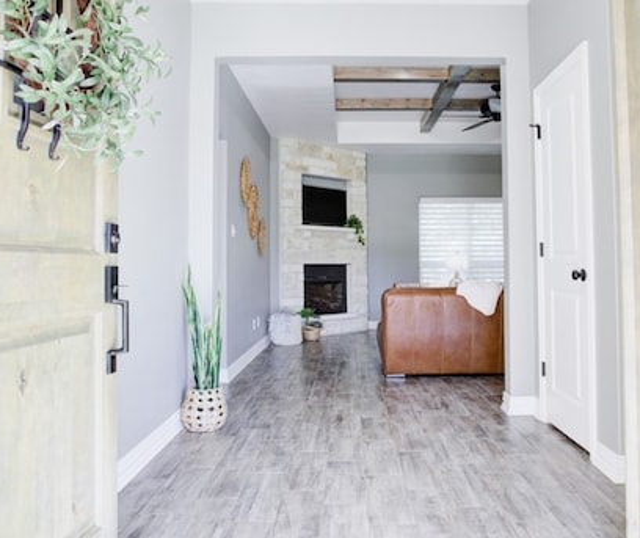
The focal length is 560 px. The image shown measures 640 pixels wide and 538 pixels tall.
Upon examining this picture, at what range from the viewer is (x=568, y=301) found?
2.92 metres

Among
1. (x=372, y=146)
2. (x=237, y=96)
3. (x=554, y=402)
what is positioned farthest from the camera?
(x=372, y=146)

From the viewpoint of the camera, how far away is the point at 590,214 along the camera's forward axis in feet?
8.52

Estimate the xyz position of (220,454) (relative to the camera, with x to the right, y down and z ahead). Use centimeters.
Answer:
(-48, 91, 286)

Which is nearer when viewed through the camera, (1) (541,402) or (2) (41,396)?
(2) (41,396)

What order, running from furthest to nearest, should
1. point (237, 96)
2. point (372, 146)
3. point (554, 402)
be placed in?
point (372, 146), point (237, 96), point (554, 402)

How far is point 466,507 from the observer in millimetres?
2120

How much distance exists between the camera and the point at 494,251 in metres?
8.15

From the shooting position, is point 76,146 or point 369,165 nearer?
point 76,146

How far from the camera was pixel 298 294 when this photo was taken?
733 centimetres

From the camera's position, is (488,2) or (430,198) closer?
(488,2)

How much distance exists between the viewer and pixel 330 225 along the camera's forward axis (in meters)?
7.76

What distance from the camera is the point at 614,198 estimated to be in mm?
2321

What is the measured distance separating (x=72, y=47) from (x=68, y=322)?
0.66 meters

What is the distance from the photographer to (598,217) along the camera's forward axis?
8.25 feet

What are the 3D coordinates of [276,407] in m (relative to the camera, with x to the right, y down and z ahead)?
(-0.27, 0.91, 3.79)

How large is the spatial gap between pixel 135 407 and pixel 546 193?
8.17ft

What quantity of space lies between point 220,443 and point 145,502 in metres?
0.75

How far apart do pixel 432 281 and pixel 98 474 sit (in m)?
6.95

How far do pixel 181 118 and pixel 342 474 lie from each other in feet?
7.20

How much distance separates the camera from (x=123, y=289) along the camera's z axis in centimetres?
254

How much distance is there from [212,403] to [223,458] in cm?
51

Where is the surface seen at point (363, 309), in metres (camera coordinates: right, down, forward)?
(0.65, 0.58, 8.07)
